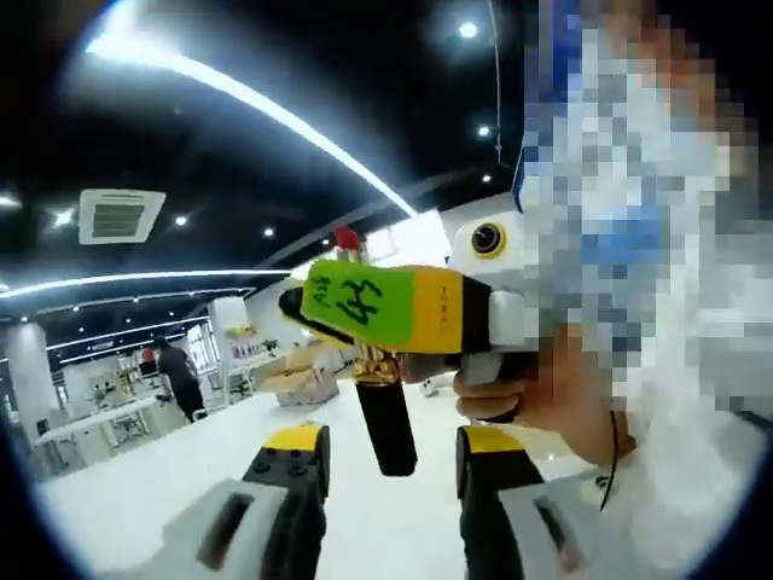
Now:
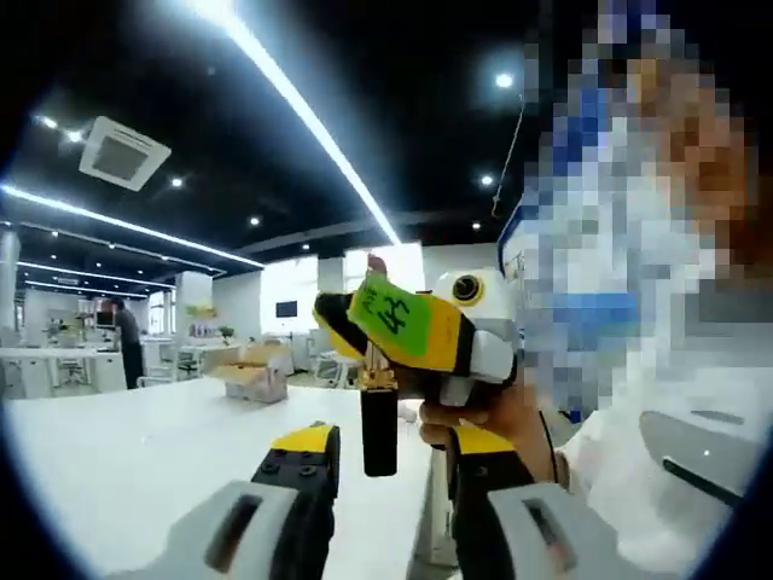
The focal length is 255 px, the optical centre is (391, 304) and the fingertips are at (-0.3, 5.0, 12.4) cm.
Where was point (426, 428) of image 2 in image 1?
[464, 403]
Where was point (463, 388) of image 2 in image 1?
[489, 363]
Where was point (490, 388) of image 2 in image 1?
[523, 356]
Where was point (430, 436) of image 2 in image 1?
[472, 410]
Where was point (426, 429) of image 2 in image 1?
[464, 404]
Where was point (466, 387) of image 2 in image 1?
[493, 361]
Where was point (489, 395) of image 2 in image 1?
[522, 366]
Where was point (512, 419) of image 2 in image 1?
[560, 379]
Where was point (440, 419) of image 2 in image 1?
[483, 391]
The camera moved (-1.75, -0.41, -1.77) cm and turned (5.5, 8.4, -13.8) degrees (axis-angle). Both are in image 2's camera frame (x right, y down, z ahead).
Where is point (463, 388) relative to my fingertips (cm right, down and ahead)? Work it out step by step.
Same point in image 1: (489, 363)
Lens distortion: too large to triangulate
Depth by eye ≈ 18.0 cm
Right of the camera ≈ 5.4 cm
Down from the camera ≈ 6.3 cm
From the fingertips = (right, down, depth) - fingertips = (5.4, 6.3, 18.0) - (-0.3, 5.0, 12.4) = (5.7, 1.3, 5.6) cm
Between the fingers? no
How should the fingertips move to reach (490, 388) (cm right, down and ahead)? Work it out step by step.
Same point in image 1: (523, 356)
Lens distortion: too large to triangulate
Depth by eye ≈ 18.5 cm
Right of the camera ≈ 7.9 cm
Down from the camera ≈ 6.7 cm
From the fingertips = (right, down, depth) - fingertips = (7.9, 6.7, 18.5) - (-0.3, 5.0, 12.4) = (8.2, 1.7, 6.1) cm
Between the fingers? no
